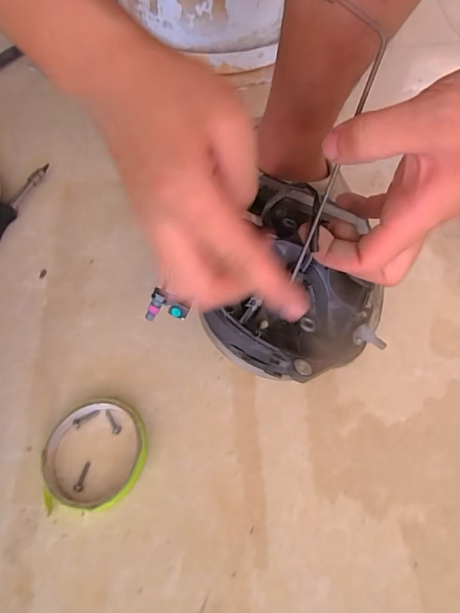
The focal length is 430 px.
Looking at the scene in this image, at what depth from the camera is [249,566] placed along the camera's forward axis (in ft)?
1.08

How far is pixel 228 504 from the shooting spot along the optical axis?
0.35 meters

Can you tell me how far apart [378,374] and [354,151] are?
24.9 centimetres

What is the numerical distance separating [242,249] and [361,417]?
0.814 ft

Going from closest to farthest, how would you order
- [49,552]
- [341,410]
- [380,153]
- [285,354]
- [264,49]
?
[380,153]
[285,354]
[49,552]
[341,410]
[264,49]

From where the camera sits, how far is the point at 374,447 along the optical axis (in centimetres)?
37.1

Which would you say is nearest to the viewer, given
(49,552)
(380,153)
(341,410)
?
(380,153)

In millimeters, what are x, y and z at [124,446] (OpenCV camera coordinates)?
(-91, 120, 373)

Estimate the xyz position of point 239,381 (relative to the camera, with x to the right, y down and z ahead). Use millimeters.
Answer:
(9, 69, 398)

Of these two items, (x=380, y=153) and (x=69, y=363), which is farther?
(x=69, y=363)

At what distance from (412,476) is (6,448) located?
345 mm

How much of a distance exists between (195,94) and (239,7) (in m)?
0.41

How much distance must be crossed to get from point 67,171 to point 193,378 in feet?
1.01

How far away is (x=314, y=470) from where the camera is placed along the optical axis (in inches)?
14.26

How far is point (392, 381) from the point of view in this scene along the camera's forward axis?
39.9 cm

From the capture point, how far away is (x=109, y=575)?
12.83 inches

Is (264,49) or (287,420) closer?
(287,420)

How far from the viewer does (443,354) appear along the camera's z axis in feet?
1.35

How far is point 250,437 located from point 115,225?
271 mm

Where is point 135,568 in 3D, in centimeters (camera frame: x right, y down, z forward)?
(-7.1, 19.9, 32.8)

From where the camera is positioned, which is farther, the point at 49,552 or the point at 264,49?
the point at 264,49

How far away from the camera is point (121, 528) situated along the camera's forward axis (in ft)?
1.12

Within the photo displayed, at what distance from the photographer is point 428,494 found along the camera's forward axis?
35.4cm
